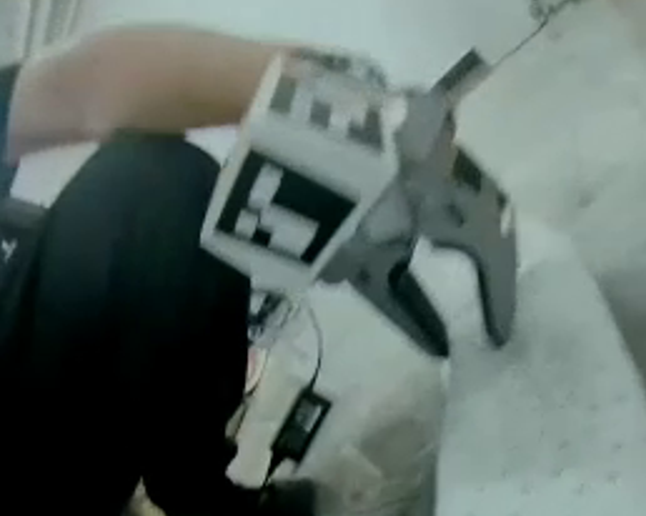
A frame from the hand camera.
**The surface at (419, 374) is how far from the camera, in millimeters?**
362 mm.

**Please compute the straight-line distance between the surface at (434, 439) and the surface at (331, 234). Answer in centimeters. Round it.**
20 cm.

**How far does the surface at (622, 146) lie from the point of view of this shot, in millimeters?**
324 mm.

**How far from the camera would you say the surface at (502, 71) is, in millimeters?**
1293 mm.

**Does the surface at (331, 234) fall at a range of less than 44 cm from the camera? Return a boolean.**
True

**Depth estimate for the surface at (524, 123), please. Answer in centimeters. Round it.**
63 cm.

